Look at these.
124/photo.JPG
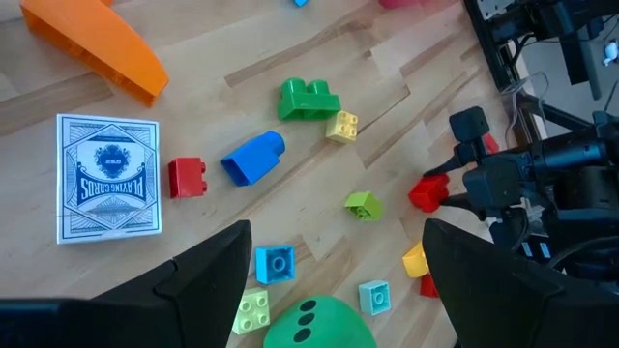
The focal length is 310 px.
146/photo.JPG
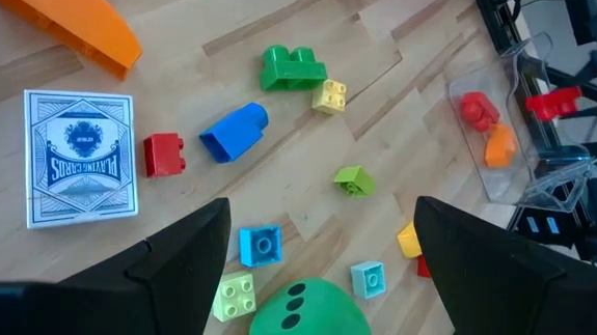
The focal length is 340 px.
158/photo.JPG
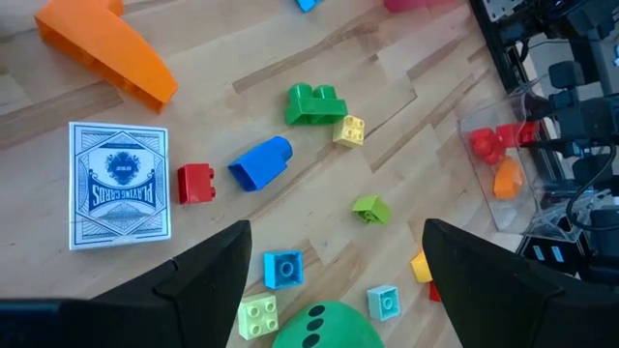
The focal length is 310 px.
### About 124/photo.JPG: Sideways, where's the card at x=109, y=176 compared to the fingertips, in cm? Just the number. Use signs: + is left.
16.1

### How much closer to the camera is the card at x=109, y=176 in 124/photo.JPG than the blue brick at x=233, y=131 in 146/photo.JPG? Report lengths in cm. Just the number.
5.4

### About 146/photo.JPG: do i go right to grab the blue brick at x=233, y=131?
No.

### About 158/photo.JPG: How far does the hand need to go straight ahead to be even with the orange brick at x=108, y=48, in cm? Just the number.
15.0

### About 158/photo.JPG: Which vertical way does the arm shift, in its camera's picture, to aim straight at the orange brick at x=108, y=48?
up

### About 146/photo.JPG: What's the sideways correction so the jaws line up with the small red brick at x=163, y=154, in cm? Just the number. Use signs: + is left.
11.0

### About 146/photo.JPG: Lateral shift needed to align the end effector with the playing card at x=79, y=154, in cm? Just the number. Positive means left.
16.0

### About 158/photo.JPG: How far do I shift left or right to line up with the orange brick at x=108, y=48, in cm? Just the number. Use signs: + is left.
16.1

